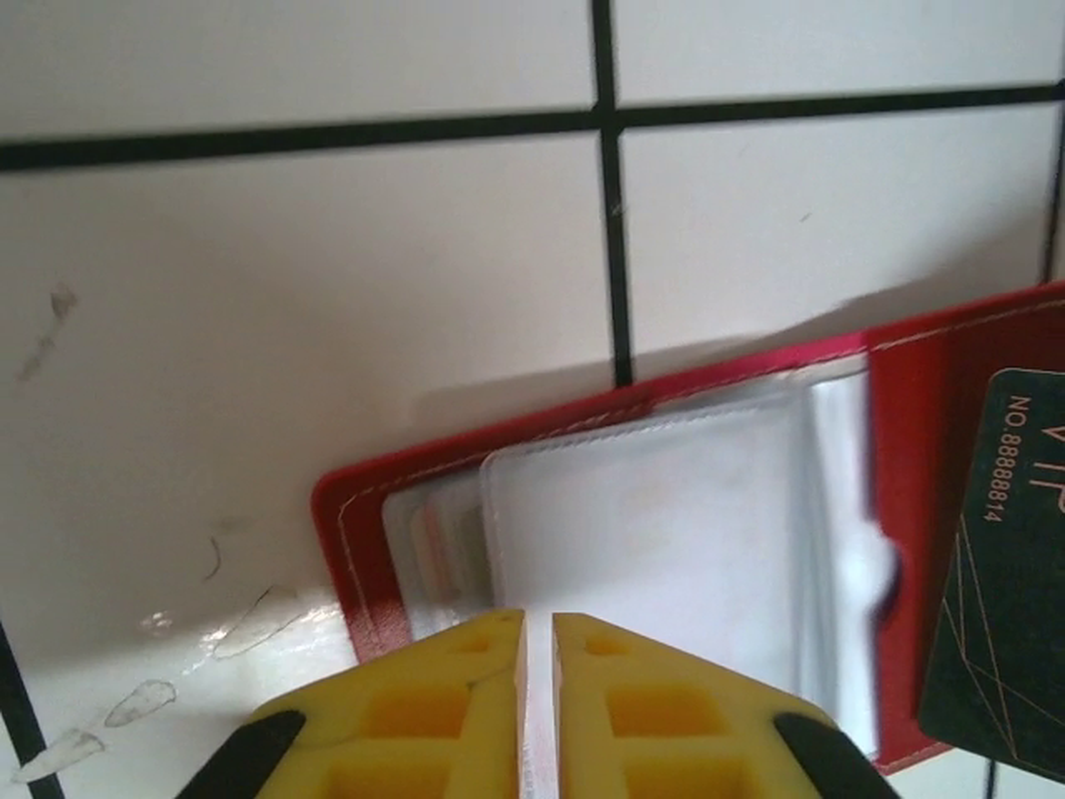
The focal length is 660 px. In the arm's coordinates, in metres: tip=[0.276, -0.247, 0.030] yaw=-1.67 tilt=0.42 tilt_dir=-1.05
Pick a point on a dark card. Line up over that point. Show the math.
Dark card: at (1007, 566)
Spot straight below the gripper: (507, 592)
Error right in the image ≈ 0.095 m
Error up in the image ≈ -0.004 m
Image right, in the arm's axes = (cos(yaw), sin(yaw)) = (cos(-1.67), sin(-1.67)) = (-0.099, -0.995)
Image up, in the arm's axes = (-sin(yaw), cos(yaw)) = (0.995, -0.099)
Move = error right × image right + error up × image up = 0.095 × (-0.099, -0.995) + (-0.004) × (0.995, -0.099) = (-0.013, -0.094) m
New position = tip + move = (0.276, -0.247) + (-0.013, -0.094) = (0.263, -0.341) m
Distance to move = √((-0.013)² + (-0.094)²) = 0.095 m
Lined up before the move (within 0.02 m)? 0.095 ≥ 0.02, so no
